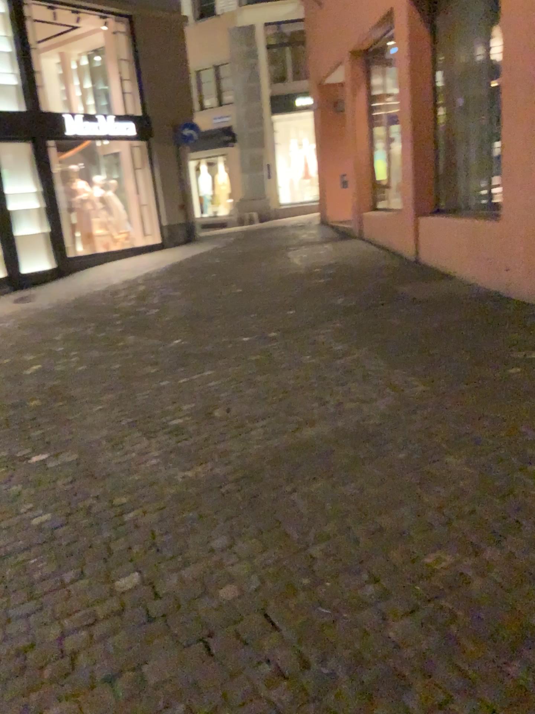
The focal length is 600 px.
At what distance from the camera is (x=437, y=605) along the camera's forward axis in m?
1.86

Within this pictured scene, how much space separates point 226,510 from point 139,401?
74.4 inches

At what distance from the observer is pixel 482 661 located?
1.63 meters

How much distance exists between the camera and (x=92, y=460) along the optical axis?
3.49 meters

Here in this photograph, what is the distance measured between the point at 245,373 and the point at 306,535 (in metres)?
2.24

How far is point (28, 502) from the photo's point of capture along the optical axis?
10.2 ft

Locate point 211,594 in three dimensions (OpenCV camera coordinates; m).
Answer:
(-0.19, 0.87, 2.11)

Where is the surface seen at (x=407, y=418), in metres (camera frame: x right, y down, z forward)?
(0.77, 0.38, 3.26)

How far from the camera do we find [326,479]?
2.76 meters

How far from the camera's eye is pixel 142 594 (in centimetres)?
218

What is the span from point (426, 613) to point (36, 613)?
1383 millimetres

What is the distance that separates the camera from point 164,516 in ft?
8.85

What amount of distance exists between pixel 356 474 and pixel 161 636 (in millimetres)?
1169

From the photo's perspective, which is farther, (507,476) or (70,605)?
(507,476)

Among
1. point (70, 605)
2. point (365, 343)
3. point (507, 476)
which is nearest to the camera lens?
point (70, 605)

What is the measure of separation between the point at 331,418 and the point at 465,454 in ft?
2.86

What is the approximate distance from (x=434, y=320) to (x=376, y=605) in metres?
3.42

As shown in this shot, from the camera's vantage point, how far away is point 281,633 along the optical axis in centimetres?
187

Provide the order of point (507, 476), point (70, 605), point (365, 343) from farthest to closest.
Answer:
1. point (365, 343)
2. point (507, 476)
3. point (70, 605)

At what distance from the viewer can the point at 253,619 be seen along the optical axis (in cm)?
195

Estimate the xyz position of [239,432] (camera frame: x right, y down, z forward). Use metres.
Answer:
(-0.16, 0.48, 3.47)
